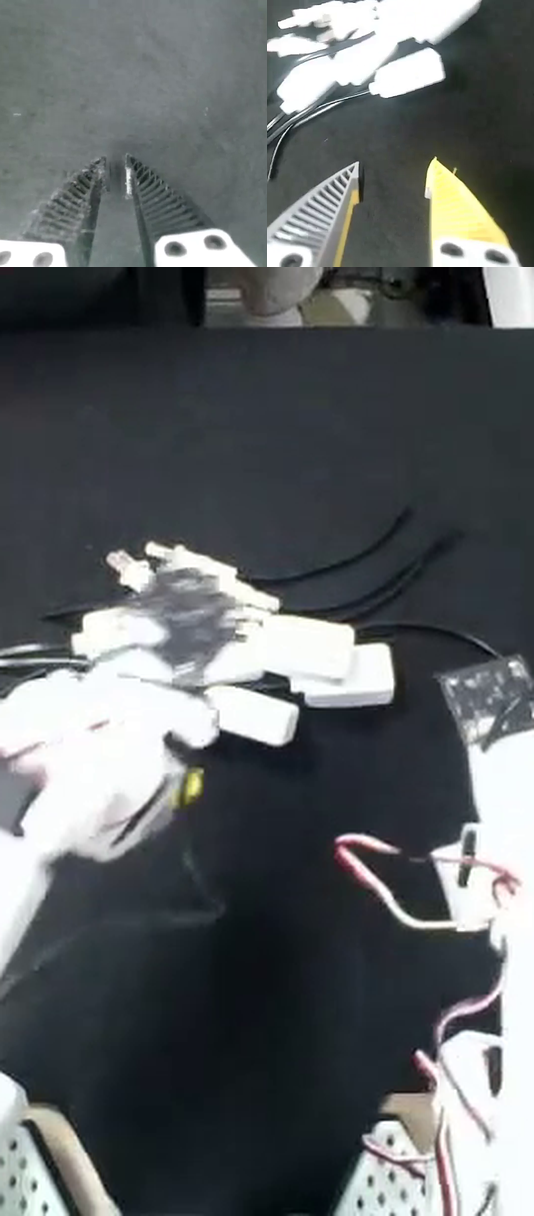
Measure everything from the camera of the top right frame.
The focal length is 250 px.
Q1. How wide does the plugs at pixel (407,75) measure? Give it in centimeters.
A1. Best guess: 3 cm.

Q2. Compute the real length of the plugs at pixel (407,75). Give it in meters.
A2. It's 0.06 m long.

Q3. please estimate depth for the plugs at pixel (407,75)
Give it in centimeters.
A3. Its depth is about 20 cm.

